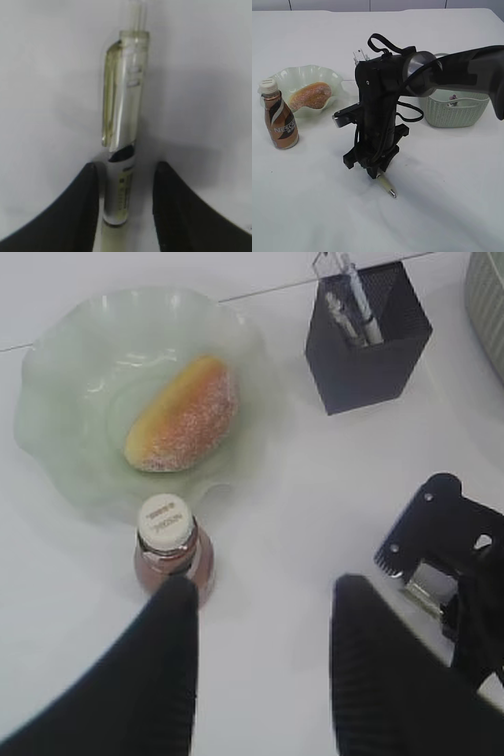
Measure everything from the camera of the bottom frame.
(1) open gripper how much for the bread at (x=180, y=411)? Answer in a sentence.
Solution: From the image, the width of the bread at (x=180, y=411) is estimated at 0.06 m.
(2) The bread at (x=180, y=411) length? Answer in a sentence.
Solution: A ruler laid along the bread at (x=180, y=411) would read about 0.11 m.
(3) Depth to the coffee at (x=172, y=554), please. Answer in a sentence.
Solution: The z-distance from the camera to the coffee at (x=172, y=554) is 0.40 m.
(4) What is the distance between the coffee at (x=172, y=554) and the pen holder at (x=366, y=353), measured point to point? Answer in a sentence.
Solution: The 3D distance between the coffee at (x=172, y=554) and the pen holder at (x=366, y=353) comes to 0.23 m.
